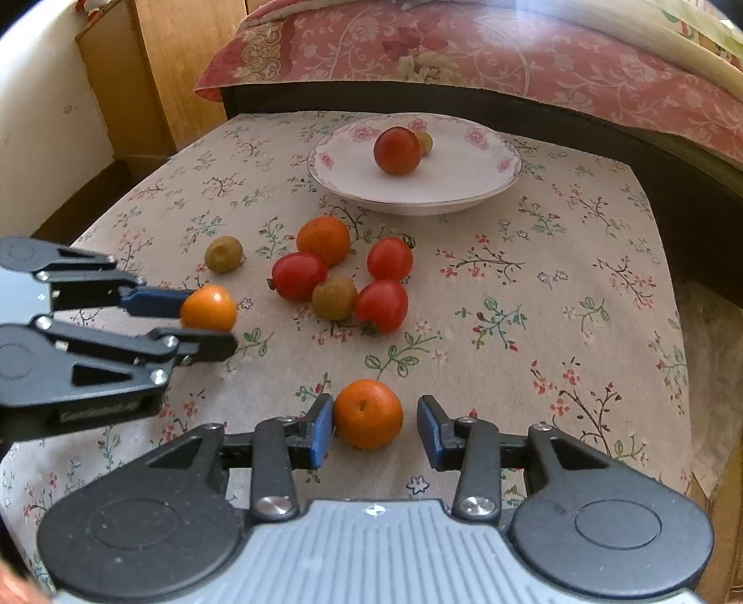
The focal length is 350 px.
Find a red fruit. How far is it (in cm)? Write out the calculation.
Pixel: (297, 273)
Endpoints: (281, 296), (313, 255)
Apparent size = √((313 - 281)² + (296 - 255)²) = 52 px
True size ≈ 3.2 cm
Depth = focal length × true size / apparent size = 350 × 3.2 / 52 = 21.5 cm
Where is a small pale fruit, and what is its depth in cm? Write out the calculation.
Pixel: (334, 298)
Endpoints: (329, 320), (338, 277)
Apparent size = √((338 - 329)² + (320 - 277)²) = 44 px
True size ≈ 2.5 cm
Depth = focal length × true size / apparent size = 350 × 2.5 / 44 = 19.9 cm
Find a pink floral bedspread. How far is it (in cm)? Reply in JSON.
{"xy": [537, 57], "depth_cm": 26.0}
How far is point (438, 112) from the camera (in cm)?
35.8
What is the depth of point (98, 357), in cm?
10.8
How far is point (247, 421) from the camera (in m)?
0.17
